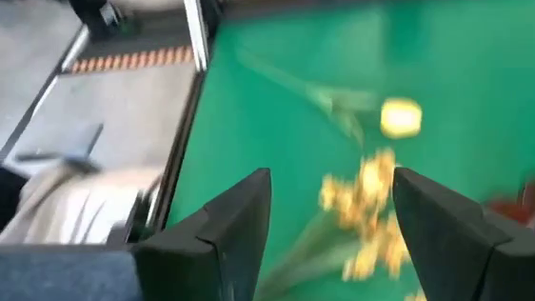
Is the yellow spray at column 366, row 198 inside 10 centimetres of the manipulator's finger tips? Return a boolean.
False
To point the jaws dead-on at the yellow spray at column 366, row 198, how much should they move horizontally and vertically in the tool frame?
Right 5.6 centimetres and down 12.3 centimetres
